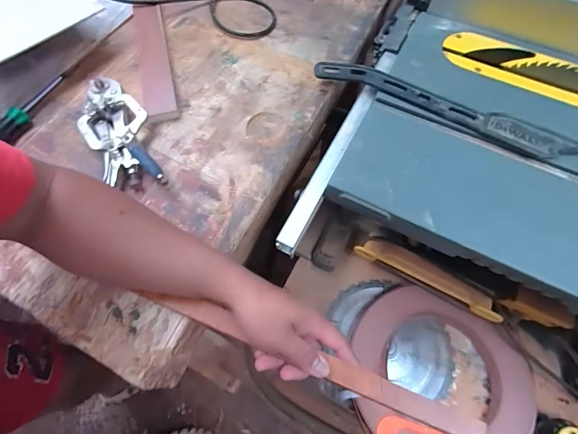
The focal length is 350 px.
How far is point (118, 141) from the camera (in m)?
0.495
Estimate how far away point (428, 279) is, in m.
0.628
